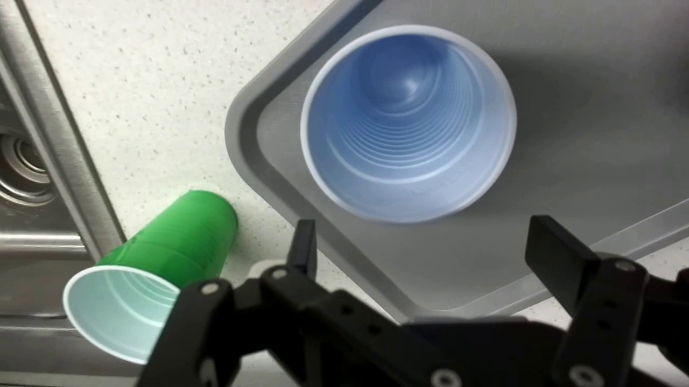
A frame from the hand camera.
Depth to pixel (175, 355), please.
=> 0.082 metres or so.
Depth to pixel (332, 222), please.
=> 0.346 metres or so.
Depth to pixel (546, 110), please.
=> 0.279 metres or so.
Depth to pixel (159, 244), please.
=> 0.261 metres or so.
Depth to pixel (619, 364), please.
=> 0.072 metres or so.
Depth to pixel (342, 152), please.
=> 0.212 metres or so.
